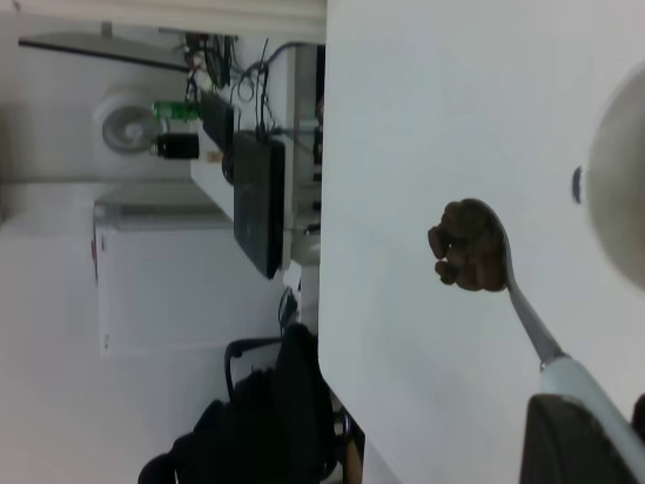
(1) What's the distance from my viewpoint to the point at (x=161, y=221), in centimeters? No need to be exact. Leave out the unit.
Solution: 297
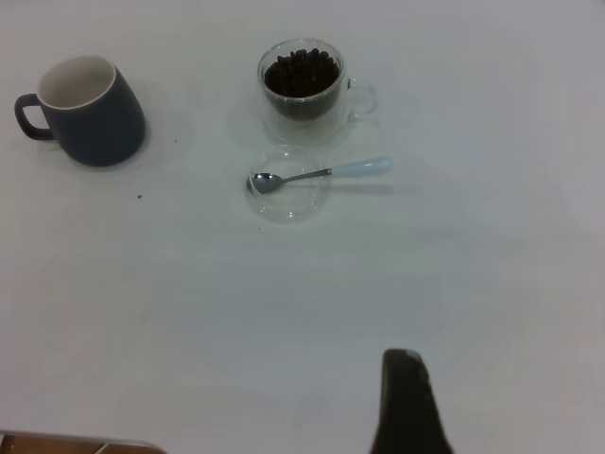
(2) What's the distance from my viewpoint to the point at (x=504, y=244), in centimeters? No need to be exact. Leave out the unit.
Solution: 53
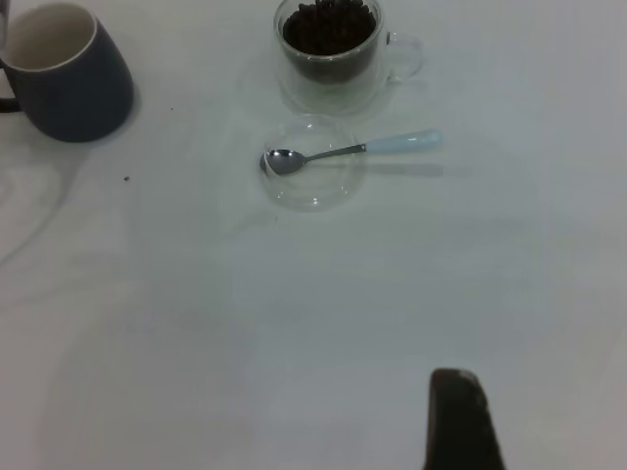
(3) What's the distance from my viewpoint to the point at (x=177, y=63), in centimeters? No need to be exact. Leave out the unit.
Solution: 65
